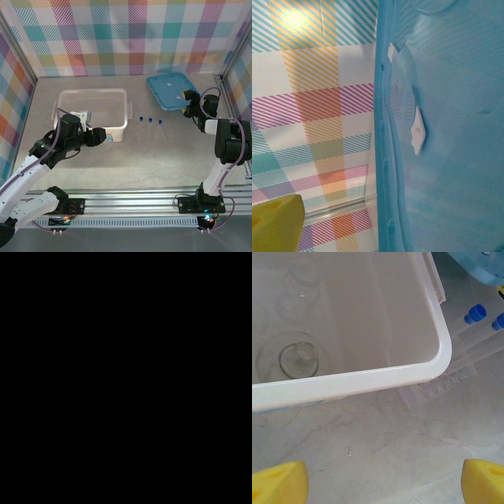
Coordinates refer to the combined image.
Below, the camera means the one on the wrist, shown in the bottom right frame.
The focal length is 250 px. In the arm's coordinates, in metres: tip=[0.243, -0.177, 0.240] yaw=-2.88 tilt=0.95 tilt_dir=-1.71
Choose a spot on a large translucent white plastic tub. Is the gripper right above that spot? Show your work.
Large translucent white plastic tub: at (372, 376)
Spot straight below the gripper: (285, 478)
Offset right in the picture ≈ 0.017 m
Offset up in the picture ≈ 0.059 m
Picture right, in the arm's axes = (cos(yaw), sin(yaw)) = (cos(-2.88), sin(-2.88)) = (-0.966, -0.259)
Picture up, in the arm's axes = (-sin(yaw), cos(yaw)) = (0.259, -0.966)
Move = offset right * picture right + offset up * picture up = 0.017 * (-0.966, -0.259) + 0.059 * (0.259, -0.966) = (-0.001, -0.061) m
Goal = tip + move = (0.243, -0.177) + (-0.001, -0.061) = (0.242, -0.238) m
Distance to move = sqrt((-0.001)^2 + (-0.061)^2) = 0.061 m
Lined up (within 0.02 m)? 0.061 >= 0.02, so no
